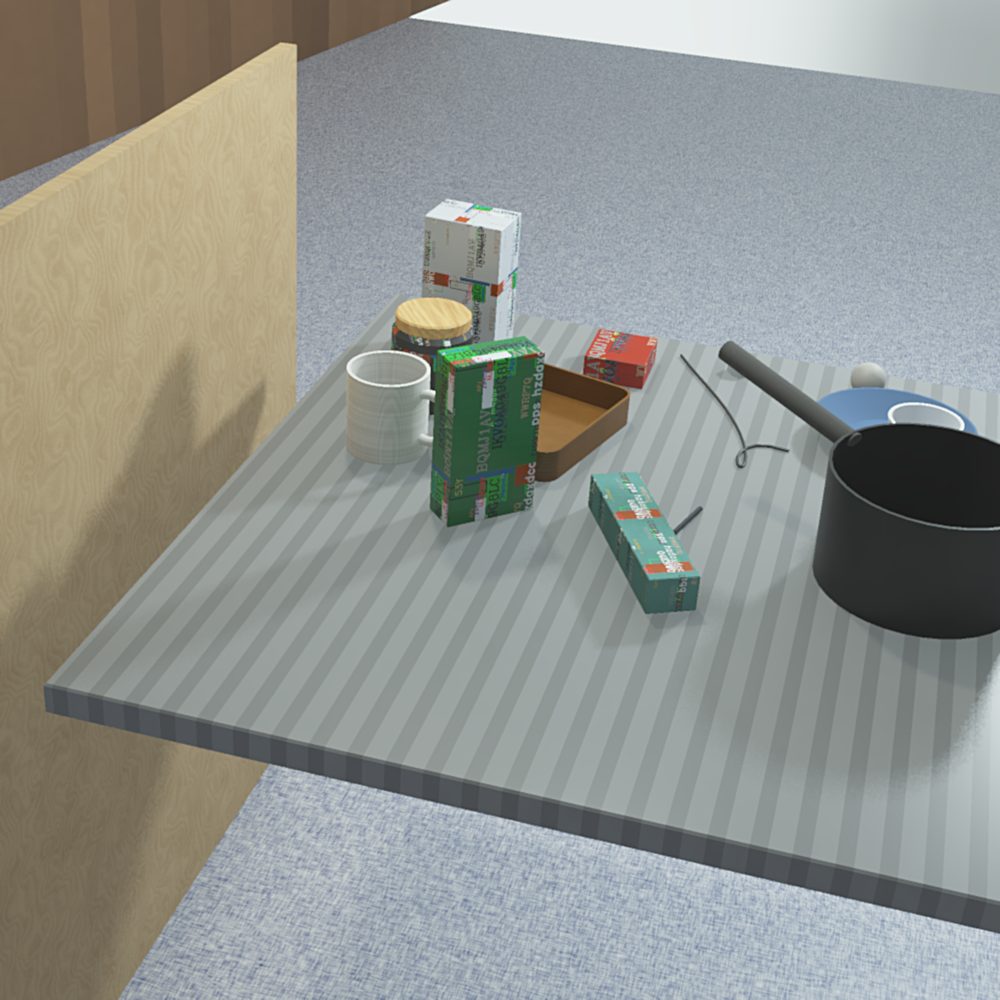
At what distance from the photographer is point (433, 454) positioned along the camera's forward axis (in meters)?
1.555

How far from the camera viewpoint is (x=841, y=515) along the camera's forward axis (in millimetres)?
1450

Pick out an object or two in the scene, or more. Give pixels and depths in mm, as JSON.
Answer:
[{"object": "box", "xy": [474, 263], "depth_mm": 1819}]

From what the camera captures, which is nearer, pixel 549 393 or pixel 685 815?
pixel 685 815

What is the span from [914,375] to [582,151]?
1639 millimetres

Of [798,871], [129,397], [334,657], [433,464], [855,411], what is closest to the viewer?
[798,871]

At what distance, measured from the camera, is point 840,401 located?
181.2 centimetres

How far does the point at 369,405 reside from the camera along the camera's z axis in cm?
162.9

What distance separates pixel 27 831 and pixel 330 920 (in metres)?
0.562

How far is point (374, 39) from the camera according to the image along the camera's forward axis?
5937 mm

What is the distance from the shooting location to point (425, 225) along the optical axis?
1.819 meters

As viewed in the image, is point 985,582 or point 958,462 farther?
point 958,462

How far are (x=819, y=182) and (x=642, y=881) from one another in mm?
3097

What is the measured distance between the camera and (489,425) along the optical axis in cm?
152.5

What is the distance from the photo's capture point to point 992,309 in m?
4.038

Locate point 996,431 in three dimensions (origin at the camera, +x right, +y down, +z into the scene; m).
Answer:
(0.553, -0.076, 1.813)

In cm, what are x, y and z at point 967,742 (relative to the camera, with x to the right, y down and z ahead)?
(37.8, 19.6, 131.6)

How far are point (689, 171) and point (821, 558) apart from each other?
11.486 ft
